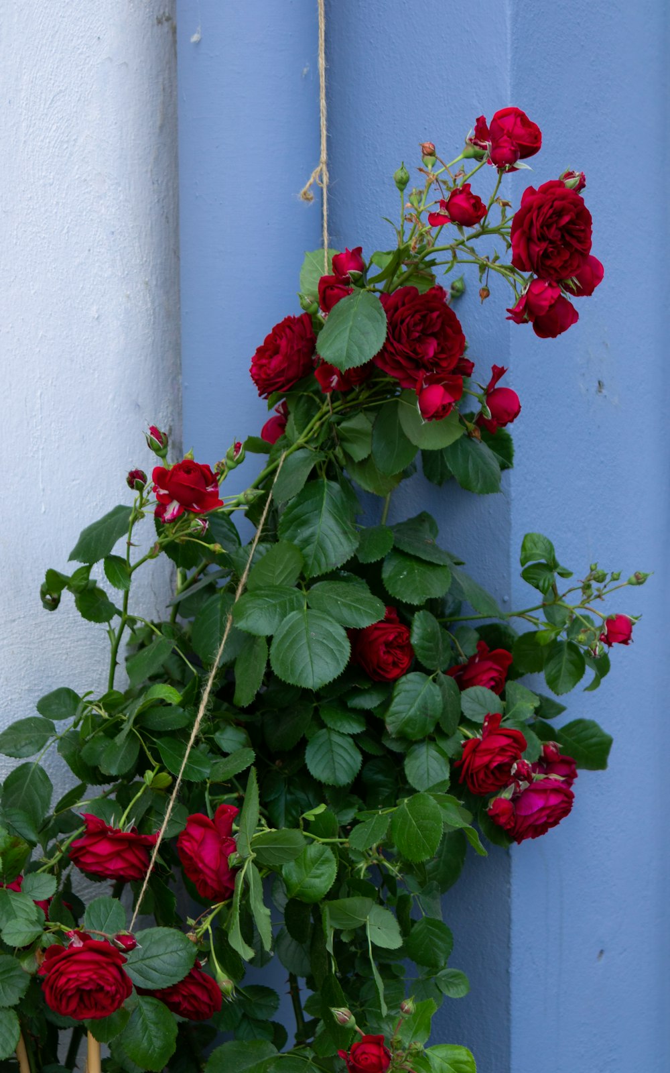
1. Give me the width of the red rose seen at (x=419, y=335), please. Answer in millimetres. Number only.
80
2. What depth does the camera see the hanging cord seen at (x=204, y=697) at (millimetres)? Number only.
1145
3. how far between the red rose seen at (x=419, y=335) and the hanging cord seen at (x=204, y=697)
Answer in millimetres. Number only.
327
